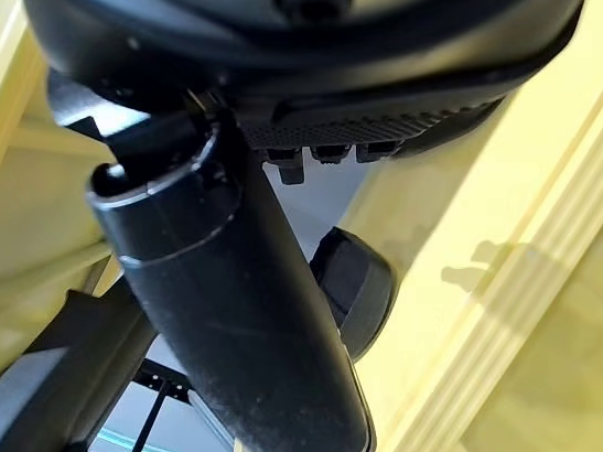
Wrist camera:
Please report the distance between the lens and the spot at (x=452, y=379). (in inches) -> Approximately 10.3 in
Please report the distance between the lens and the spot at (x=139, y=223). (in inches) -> Approximately 2.3 in
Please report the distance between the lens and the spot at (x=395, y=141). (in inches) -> Approximately 3.6 in
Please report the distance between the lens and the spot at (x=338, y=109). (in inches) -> Approximately 2.4 in
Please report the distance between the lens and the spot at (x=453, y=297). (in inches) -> Approximately 11.4 in
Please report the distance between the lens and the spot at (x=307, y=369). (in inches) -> Approximately 2.9 in
